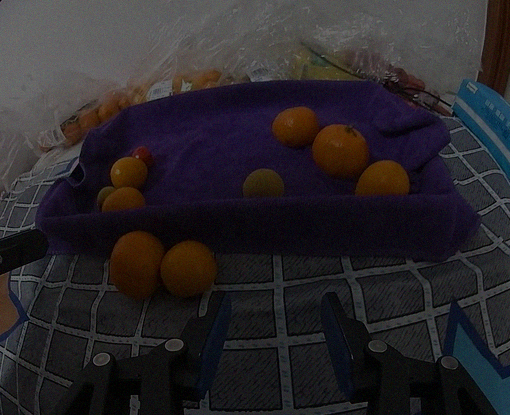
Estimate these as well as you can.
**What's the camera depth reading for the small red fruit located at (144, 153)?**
The depth at the small red fruit located at (144, 153) is 223 millimetres.

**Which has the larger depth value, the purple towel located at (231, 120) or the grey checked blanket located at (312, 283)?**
Depth comparison of the purple towel located at (231, 120) and the grey checked blanket located at (312, 283): the farther is the purple towel.

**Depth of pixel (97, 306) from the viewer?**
In this image, the depth of pixel (97, 306) is roughly 140 millimetres.

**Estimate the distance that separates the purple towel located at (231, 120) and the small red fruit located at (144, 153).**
The purple towel located at (231, 120) and the small red fruit located at (144, 153) are 107 millimetres apart.

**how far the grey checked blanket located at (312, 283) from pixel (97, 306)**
A straight line from the grey checked blanket located at (312, 283) to pixel (97, 306) would be 146 millimetres long.

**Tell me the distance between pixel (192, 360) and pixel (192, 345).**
Pixel (192, 360) and pixel (192, 345) sit about 7 millimetres from each other.

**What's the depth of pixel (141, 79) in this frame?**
Along the camera's viewing axis, pixel (141, 79) is 354 millimetres out.

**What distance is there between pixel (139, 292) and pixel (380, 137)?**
Between pixel (139, 292) and pixel (380, 137), the distance is 241 millimetres.

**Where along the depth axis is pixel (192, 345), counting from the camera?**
From the viewpoint of this photo, pixel (192, 345) is 73 millimetres away.

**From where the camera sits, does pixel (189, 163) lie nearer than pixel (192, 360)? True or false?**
false

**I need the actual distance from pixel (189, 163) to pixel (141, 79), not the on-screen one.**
Pixel (141, 79) lies at a distance from pixel (189, 163) of about 255 millimetres.

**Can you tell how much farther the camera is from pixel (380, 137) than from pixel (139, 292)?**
The extra depth of pixel (380, 137) over pixel (139, 292) is 90 millimetres.

